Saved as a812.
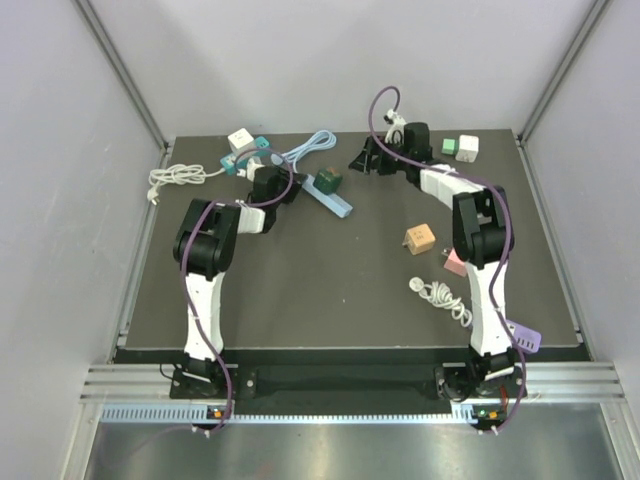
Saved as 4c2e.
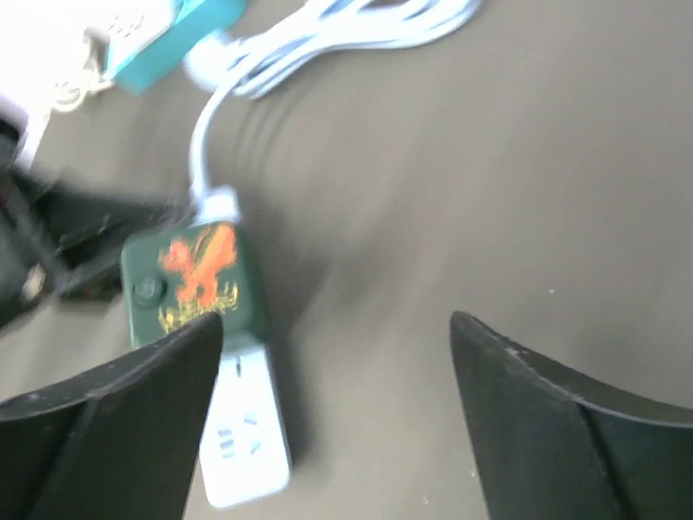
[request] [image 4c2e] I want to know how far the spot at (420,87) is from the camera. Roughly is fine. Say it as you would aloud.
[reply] nine inches
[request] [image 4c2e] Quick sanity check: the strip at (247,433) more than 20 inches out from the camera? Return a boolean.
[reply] false
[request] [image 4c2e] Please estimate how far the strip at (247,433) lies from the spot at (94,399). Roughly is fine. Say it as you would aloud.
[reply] six inches
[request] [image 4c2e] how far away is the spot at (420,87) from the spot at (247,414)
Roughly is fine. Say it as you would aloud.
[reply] eight inches
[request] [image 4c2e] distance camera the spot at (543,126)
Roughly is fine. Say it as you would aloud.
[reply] eight inches
